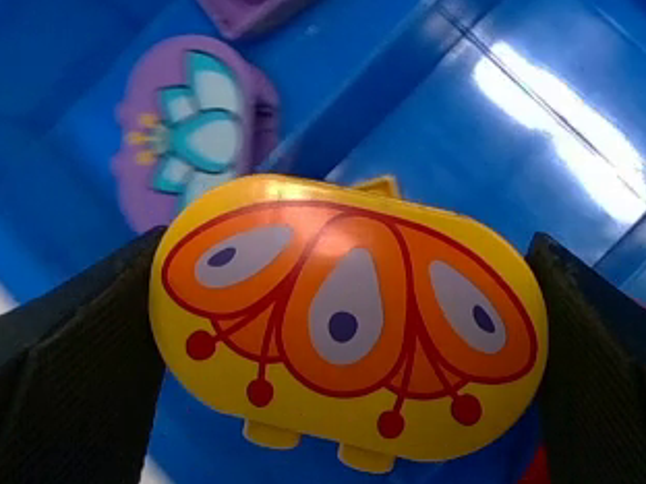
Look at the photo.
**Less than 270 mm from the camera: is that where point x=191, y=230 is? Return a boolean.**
true

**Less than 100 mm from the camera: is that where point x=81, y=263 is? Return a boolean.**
false

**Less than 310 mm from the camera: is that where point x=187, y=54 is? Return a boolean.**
true

